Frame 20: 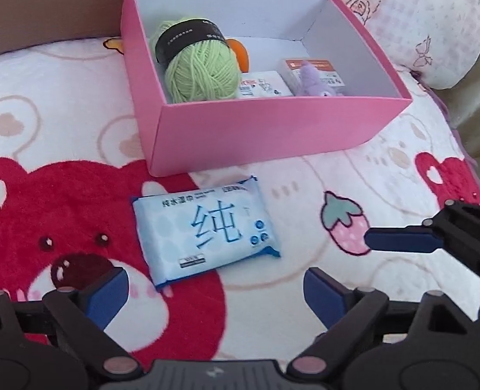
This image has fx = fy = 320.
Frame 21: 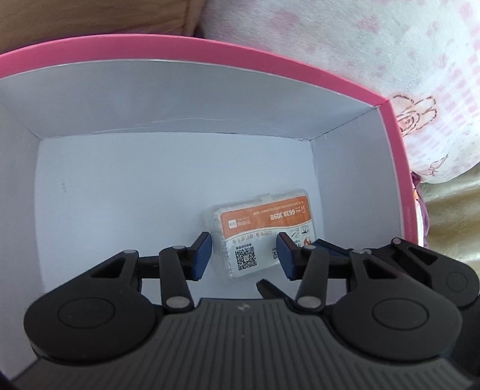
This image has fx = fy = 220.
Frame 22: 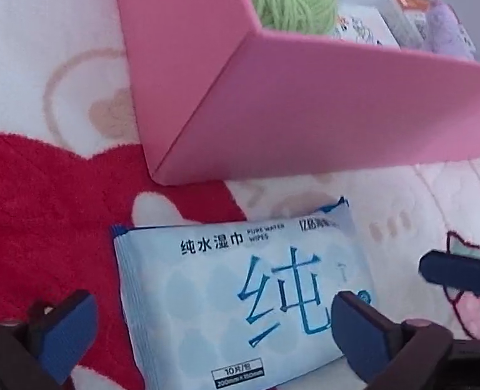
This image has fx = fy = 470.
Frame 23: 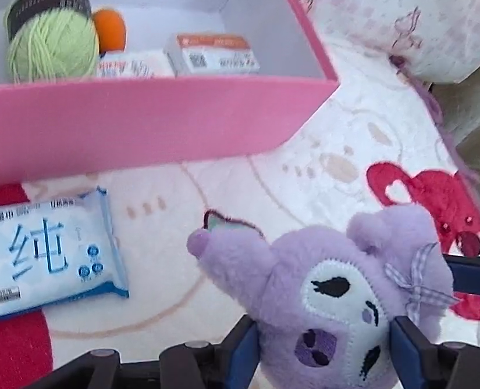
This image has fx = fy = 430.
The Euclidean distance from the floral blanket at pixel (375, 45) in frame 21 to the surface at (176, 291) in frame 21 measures 17 centimetres.
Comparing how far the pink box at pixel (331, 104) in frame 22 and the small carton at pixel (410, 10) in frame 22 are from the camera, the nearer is the pink box.
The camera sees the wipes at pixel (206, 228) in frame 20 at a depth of 28 centimetres.
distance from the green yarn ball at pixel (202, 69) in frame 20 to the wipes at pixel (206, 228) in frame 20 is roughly 15 centimetres
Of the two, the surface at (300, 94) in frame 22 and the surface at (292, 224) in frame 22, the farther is the surface at (292, 224) in frame 22.
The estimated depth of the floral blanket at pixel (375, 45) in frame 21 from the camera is 11 centimetres.
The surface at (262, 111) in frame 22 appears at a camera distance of 16 centimetres.
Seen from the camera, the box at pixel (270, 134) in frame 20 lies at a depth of 29 centimetres.
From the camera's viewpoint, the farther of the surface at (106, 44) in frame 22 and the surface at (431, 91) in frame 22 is the surface at (106, 44) in frame 22.
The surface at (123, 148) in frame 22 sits 21 centimetres from the camera.
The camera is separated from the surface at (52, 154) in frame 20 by 27 centimetres.
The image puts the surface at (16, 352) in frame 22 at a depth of 8 centimetres.
